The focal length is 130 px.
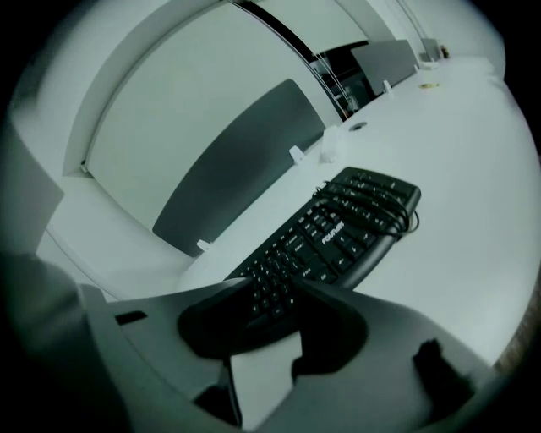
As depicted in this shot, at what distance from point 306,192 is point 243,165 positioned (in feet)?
0.763

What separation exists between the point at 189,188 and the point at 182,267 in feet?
1.904

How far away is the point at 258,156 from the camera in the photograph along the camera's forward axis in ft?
1.298

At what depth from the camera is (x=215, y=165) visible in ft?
1.225

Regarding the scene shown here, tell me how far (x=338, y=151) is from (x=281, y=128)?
201 mm

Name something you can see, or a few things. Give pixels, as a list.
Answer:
- keyboard (338,238)

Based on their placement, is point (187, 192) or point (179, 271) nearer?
point (187, 192)

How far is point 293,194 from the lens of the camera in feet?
1.075

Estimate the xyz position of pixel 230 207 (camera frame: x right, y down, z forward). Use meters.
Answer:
(-0.158, -0.036, 0.461)

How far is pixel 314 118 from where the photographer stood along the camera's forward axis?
1.205ft

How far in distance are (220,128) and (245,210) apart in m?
0.381

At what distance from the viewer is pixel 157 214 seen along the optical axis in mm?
558

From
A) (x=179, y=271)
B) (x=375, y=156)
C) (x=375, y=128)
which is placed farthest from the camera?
(x=179, y=271)

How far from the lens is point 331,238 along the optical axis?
0.486 ft

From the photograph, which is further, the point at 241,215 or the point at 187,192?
the point at 241,215

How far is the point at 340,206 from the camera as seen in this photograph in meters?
0.165

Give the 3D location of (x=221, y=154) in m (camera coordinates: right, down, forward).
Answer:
(-0.160, -0.197, 0.363)

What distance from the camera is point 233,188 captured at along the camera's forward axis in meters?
0.428
